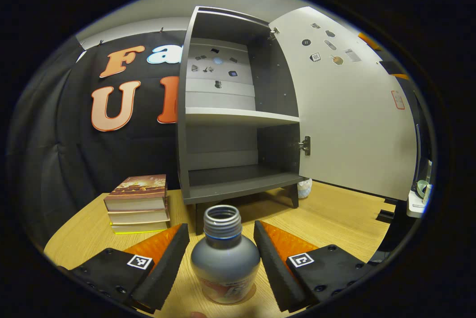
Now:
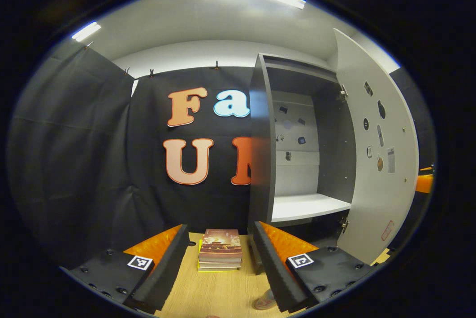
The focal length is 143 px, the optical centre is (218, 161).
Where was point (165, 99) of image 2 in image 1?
[103, 59]
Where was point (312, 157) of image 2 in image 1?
[246, 88]
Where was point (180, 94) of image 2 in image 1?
[119, 53]
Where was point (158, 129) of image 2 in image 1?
[91, 84]
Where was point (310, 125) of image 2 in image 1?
[243, 63]
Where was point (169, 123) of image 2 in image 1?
[101, 75]
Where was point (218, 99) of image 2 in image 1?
[153, 52]
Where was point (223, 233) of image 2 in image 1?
[147, 178]
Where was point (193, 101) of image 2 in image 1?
[129, 56]
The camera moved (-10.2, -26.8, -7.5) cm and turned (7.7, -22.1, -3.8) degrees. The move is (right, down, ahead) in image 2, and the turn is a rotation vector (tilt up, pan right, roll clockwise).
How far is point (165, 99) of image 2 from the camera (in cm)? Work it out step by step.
Same point in image 1: (103, 59)
Lens distortion: too large to triangulate
Depth ≈ 87.5 cm
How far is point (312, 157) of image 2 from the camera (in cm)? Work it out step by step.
Same point in image 1: (246, 88)
Lens distortion: too large to triangulate
Depth ≈ 61.5 cm
